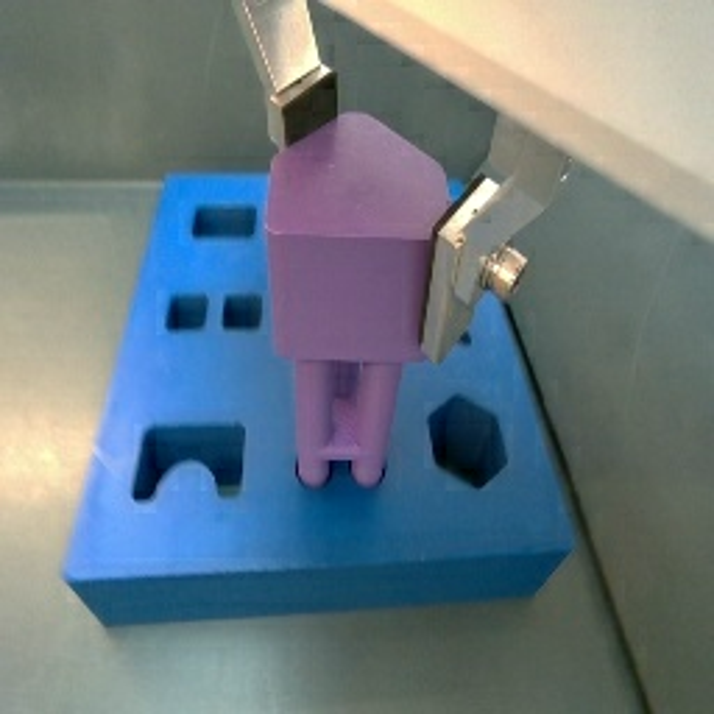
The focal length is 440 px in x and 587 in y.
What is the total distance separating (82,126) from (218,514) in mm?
325

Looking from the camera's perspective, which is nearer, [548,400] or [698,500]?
[698,500]

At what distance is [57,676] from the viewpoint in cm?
20.6

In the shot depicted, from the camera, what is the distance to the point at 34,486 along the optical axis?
0.25 m

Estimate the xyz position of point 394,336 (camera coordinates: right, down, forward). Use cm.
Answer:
(1.4, -0.5, 13.6)

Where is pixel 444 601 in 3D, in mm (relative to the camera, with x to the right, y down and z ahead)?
(51, 98, 232)

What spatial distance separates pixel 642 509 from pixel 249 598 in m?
0.21

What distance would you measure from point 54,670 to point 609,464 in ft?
1.01

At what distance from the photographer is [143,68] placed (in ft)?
1.19

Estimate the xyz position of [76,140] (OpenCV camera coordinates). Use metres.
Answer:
(-0.243, -0.145, 0.385)

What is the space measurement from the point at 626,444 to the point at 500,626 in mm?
110

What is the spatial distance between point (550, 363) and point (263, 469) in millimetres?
211

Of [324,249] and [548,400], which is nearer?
[324,249]

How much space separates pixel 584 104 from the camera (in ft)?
0.22

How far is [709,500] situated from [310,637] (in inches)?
8.24

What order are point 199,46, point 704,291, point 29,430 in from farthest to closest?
1. point 199,46
2. point 29,430
3. point 704,291

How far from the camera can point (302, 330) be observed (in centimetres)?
13.5

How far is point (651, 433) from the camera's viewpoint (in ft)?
0.81

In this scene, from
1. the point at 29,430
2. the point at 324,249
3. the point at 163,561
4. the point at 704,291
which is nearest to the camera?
the point at 324,249

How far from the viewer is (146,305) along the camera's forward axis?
26.1 cm

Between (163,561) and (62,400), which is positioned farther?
(62,400)

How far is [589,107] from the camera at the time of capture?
66 millimetres

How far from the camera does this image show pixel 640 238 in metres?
0.28
